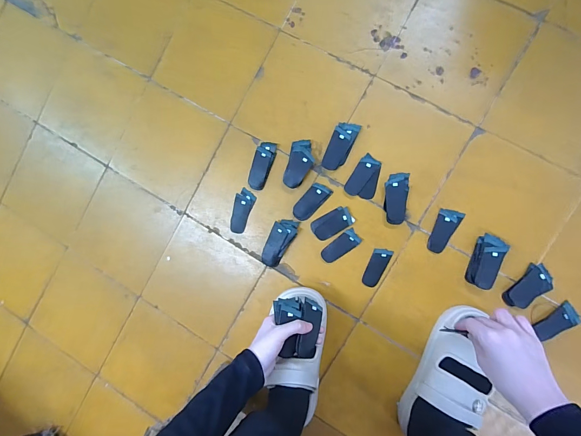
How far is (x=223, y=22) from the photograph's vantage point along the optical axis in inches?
23.59

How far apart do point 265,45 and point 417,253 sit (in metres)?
0.48

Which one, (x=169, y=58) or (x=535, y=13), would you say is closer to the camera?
(x=535, y=13)

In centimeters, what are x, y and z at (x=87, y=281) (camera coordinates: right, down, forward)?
(-42.6, 13.3, 64.7)

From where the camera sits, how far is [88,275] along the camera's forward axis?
64.8 centimetres

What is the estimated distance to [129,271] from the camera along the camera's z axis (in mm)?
637

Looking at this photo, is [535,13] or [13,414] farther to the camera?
[13,414]

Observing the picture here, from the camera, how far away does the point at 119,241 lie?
0.64 meters

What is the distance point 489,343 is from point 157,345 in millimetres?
583

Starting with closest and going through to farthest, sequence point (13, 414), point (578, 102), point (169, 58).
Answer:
point (578, 102) < point (169, 58) < point (13, 414)

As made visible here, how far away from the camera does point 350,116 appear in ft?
1.85

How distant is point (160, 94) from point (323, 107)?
1.074ft

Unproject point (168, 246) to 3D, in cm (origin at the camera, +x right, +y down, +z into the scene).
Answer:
(-24.8, 5.9, 62.6)

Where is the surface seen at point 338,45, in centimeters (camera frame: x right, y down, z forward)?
(8.8, -31.7, 56.4)

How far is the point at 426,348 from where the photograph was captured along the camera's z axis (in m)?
0.54

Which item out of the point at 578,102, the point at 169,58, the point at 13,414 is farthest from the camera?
the point at 13,414

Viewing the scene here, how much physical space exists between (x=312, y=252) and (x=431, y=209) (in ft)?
0.74

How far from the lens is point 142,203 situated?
625 mm

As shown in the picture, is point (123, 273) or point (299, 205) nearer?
point (299, 205)

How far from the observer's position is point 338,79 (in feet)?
1.85

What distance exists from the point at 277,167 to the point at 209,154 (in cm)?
13.8

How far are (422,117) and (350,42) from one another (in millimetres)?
190

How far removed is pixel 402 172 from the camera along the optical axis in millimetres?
551
